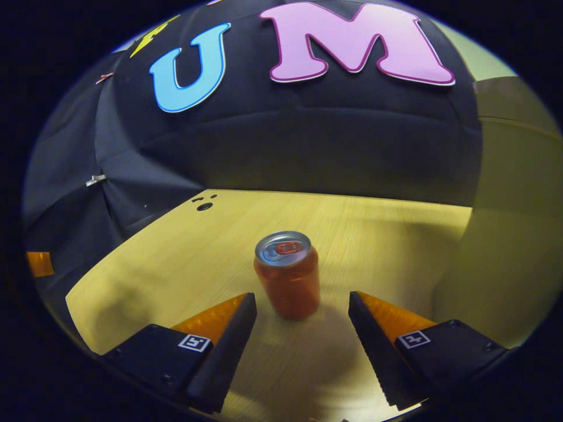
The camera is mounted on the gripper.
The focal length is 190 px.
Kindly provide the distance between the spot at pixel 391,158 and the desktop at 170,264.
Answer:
539 mm
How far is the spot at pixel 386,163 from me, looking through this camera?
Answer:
353 mm
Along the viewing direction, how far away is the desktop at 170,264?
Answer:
345 mm
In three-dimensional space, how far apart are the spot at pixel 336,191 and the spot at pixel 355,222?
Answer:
136 mm
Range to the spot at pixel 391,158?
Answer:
336 mm
